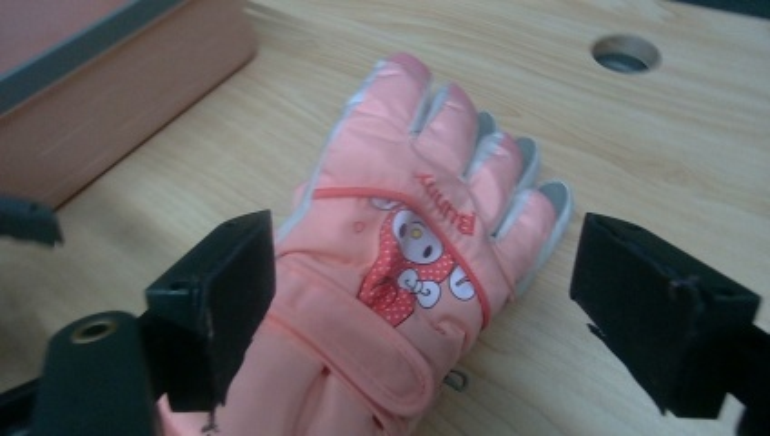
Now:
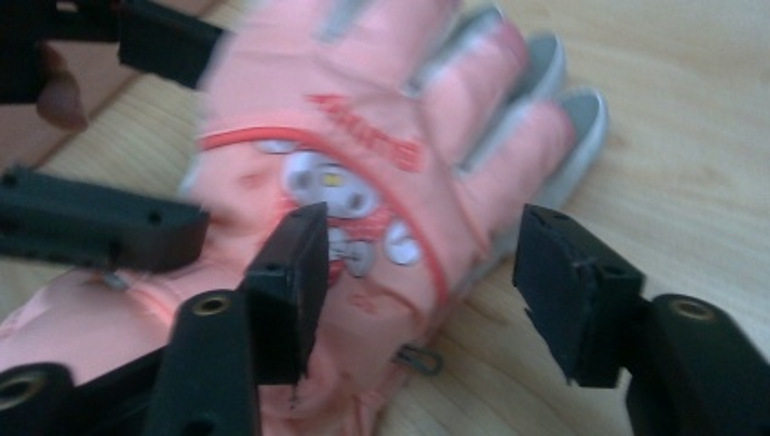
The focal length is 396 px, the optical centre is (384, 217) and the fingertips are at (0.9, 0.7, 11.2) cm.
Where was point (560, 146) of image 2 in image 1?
[550, 221]
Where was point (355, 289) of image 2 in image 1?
[425, 317]
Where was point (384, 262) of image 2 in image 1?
[447, 297]
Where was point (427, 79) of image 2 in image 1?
[469, 169]
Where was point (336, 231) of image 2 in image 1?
[412, 272]
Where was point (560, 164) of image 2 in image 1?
[549, 234]
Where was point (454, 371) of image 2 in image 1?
[470, 391]
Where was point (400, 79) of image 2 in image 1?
[457, 168]
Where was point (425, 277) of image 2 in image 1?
[477, 309]
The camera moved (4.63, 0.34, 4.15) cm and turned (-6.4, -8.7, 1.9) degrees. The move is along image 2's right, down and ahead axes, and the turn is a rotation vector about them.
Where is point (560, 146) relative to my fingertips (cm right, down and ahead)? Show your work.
Match in image 1: (550, 221)
Lens distortion: small
Without the rotation = (550, 221) rotated by (6.4, 8.7, -1.9) degrees = (627, 168)
Disparity in x = 627 - 560 = 67 px
Pixels from centre = 627 - 384 = 243 px
Depth = (focal length * move right - pixels from centre * move ahead) / disparity = (396 * 4.63 - 243 * 4.15) / 67 = (1833.48 - 1008.45) / 67 = 825.03 / 67 = 12.3 cm
Right of the camera = (x - centre x) * depth / focal length = (560 - 384) * 12.3 / 396 = 5.5 cm
Down from the camera = (y - centre y) * depth / focal length = (146 - 217) * 12.3 / 396 = -2.2 cm
Offset = (right, down, depth) - fingertips = (5.5, -2.2, 12.3) - (0.9, 0.7, 11.2) = (4.6, -2.9, 1.1) cm
Between the fingers? no
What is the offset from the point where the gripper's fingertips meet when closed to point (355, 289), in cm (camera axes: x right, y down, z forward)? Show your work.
Match in image 1: (425, 317)
Lens distortion: small
Without the rotation = (425, 317) rotated by (6.4, 8.7, -1.9) degrees = (488, 271)
Disparity in x = 488 - 355 = 133 px
Pixels from centre = 488 - 384 = 104 px
Depth = (focal length * move right - pixels from centre * move ahead) / disparity = (396 * 4.63 - 104 * 4.15) / 133 = (1833.48 - 431.6) / 133 = 1401.88 / 133 = 10.5 cm
Right of the camera = (x - centre x) * depth / focal length = (355 - 384) * 10.5 / 396 = -0.8 cm
Down from the camera = (y - centre y) * depth / focal length = (289 - 217) * 10.5 / 396 = 1.9 cm
Offset = (right, down, depth) - fingertips = (-0.8, 1.9, 10.5) - (0.9, 0.7, 11.2) = (-1.7, 1.2, -0.7) cm
Between the fingers? yes
